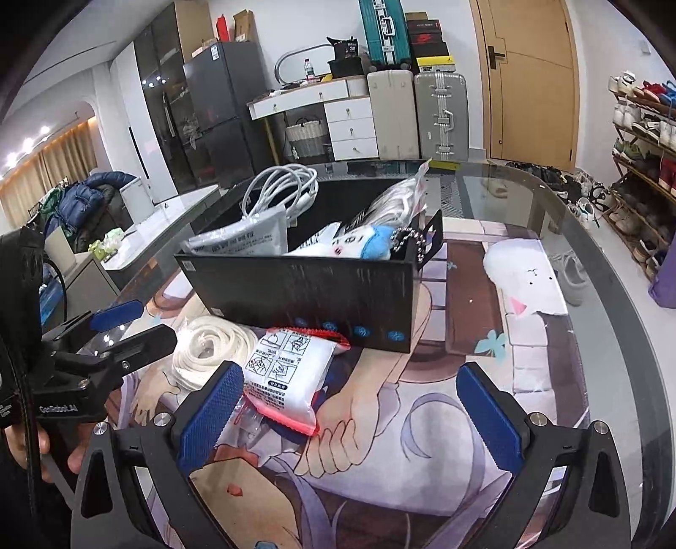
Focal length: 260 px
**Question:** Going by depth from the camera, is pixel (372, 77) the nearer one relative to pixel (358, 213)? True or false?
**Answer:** false

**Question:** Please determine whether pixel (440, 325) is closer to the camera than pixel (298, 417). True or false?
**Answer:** false

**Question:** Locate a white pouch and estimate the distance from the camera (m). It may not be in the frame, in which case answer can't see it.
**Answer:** (287, 376), 0.135 m

